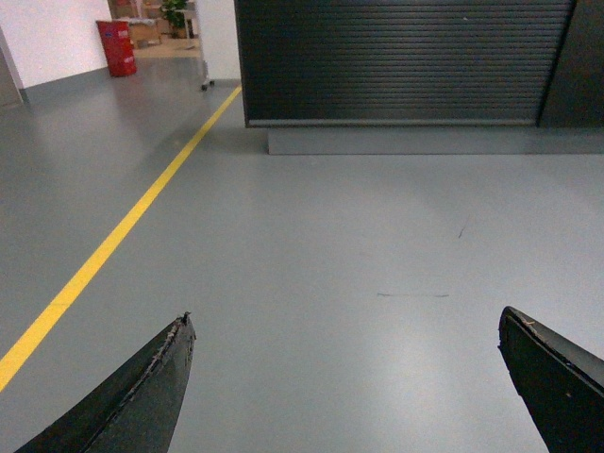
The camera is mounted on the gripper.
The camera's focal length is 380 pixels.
1. Quick one: point (x=541, y=424) or the checkout located at (x=406, y=61), which is farther out from the camera?
checkout located at (x=406, y=61)
2. Which is closer to the camera if you compare point (x=503, y=319) and point (x=539, y=97)?
point (x=503, y=319)
3. How much distance lies between the checkout located at (x=406, y=61) and point (x=577, y=394), point to point in centimeters?
169
4. Determine whether point (x=463, y=75) or point (x=93, y=277) is closer to the camera.
point (x=93, y=277)
5. So how far away from us is point (x=252, y=84) in this picture in centimeters?
159
6. Measure how far point (x=503, y=319) and point (x=93, y=277) are from each other. In centimeters, please.
111
7. How far away does point (x=577, y=394) sit from the point where this was shot in centimeters?
7
8. Could you tell me how far apart point (x=463, y=75) and point (x=539, y=97) really are in centimeters?
36
